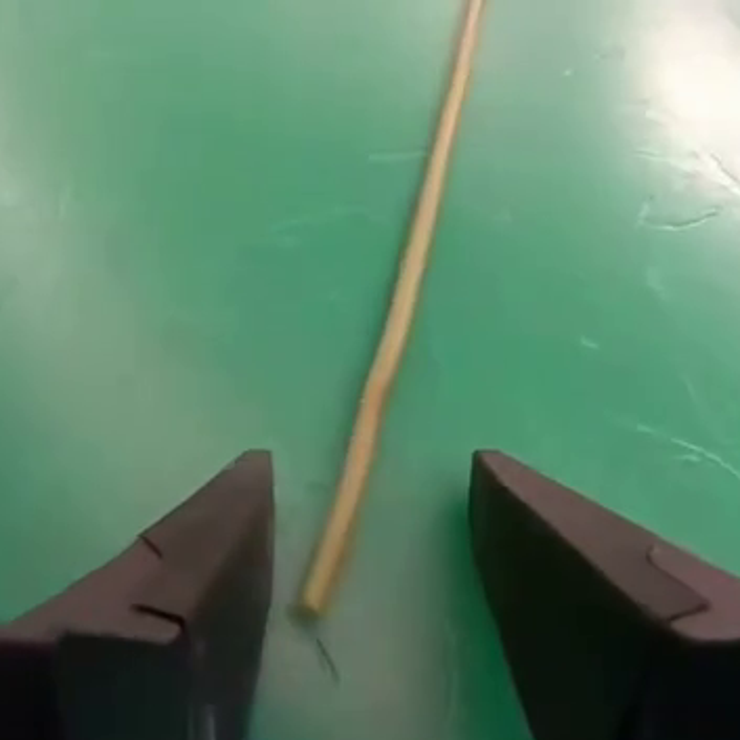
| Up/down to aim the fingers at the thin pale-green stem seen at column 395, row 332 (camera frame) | up |
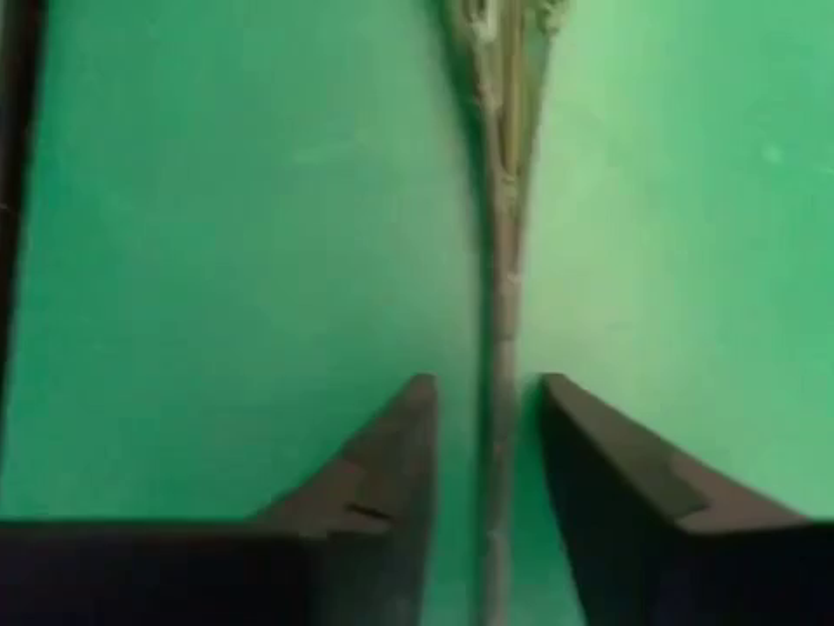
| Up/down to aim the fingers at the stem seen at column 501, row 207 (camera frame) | up |
